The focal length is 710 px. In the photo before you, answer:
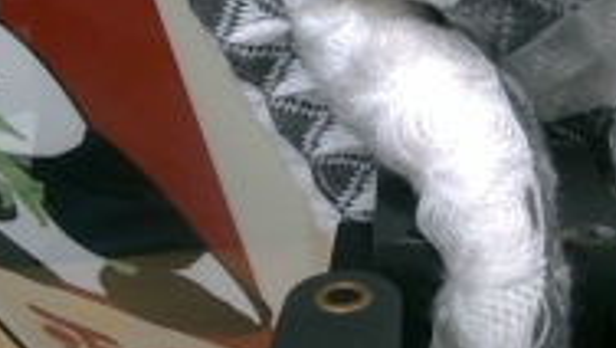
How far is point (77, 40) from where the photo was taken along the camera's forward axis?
0.473ft

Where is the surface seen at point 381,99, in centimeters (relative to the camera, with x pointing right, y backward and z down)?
(0.8, -7.3, -0.8)

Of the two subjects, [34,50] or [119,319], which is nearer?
[34,50]

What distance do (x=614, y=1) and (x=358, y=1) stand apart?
0.087ft

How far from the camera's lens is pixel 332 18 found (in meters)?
0.073

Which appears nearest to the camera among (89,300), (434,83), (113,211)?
(434,83)

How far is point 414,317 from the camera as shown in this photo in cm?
7.9

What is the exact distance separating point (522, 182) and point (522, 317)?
13 mm

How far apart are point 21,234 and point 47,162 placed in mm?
52

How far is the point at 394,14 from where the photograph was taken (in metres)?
0.072

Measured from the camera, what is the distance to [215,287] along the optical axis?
0.202 metres

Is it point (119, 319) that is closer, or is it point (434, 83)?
point (434, 83)

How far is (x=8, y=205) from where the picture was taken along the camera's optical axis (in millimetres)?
217

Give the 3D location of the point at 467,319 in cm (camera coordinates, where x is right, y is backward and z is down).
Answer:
(1.6, -6.9, 1.4)

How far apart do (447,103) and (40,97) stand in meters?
0.118

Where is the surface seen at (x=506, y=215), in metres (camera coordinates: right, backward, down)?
(0.020, -0.069, 0.004)

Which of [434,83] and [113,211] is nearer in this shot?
[434,83]

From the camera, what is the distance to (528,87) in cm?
8.1

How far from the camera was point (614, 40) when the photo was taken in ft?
0.243

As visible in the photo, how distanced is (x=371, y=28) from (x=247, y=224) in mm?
103

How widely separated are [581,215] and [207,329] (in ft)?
0.551

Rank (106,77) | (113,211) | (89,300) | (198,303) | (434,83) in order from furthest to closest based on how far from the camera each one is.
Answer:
(89,300) → (198,303) → (113,211) → (106,77) → (434,83)

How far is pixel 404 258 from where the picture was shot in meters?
0.076
